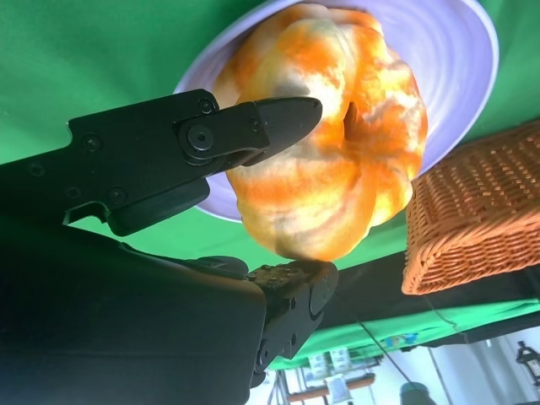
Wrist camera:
> Can you tell how far pixel x=430, y=55 is from the camera? In cm, please. Use a full sentence.
The z-distance from the camera to pixel x=430, y=55 is 15.9 centimetres.
> distance camera pixel x=18, y=283
In cm, please. Use a full sentence.
Seen from the camera, pixel x=18, y=283 lies at a depth of 4.8 centimetres.
> Please identify which of pixel x=78, y=210 and pixel x=458, y=375 is nearest the camera. Use a full sentence.
Of pixel x=458, y=375 and pixel x=78, y=210, the one nearer the lens is pixel x=78, y=210.
> Find the distance between pixel x=206, y=232 and the camera. In cm, please. Use a full sentence.
The camera is separated from pixel x=206, y=232 by 30.8 centimetres.
> What's the range from the camera to pixel x=390, y=92? In cm, please. Use a full sentence.
The z-distance from the camera to pixel x=390, y=92 is 12.6 centimetres.
> Checking: how far is pixel x=390, y=92 from pixel x=206, y=232? In cm, please. Use a full sentence.
The direct distance between pixel x=390, y=92 and pixel x=206, y=232 works out to 22.3 centimetres.
> camera to pixel x=445, y=387 distance pls
In cm, please. Use a full sentence.
The z-distance from the camera to pixel x=445, y=387 is 164.4 centimetres.
